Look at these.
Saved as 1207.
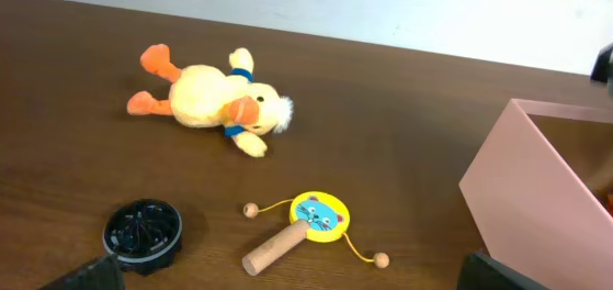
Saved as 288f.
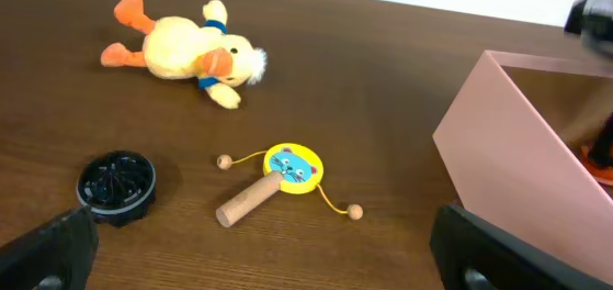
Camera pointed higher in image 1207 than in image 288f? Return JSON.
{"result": "yes"}

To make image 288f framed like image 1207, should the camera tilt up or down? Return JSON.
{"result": "up"}

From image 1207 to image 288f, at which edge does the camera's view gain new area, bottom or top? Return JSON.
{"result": "bottom"}

